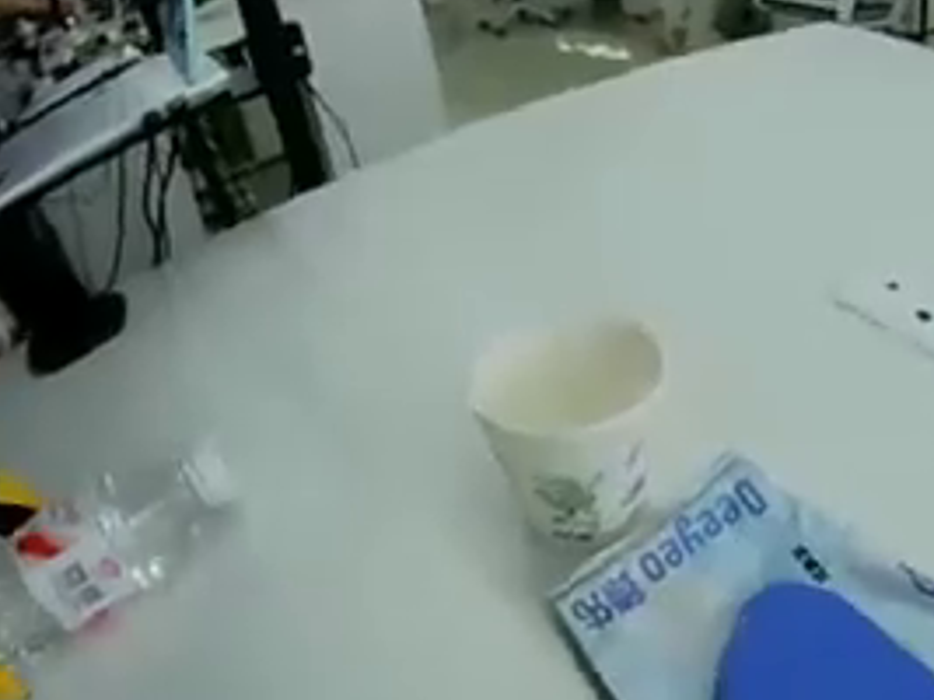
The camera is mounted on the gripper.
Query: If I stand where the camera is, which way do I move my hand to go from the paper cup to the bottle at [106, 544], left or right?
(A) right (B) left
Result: B
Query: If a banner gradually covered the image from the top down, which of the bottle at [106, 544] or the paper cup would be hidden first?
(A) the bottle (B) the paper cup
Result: B
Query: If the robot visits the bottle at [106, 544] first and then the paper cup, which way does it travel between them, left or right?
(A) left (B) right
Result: B
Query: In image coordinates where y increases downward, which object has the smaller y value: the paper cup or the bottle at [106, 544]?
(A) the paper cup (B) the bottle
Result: A
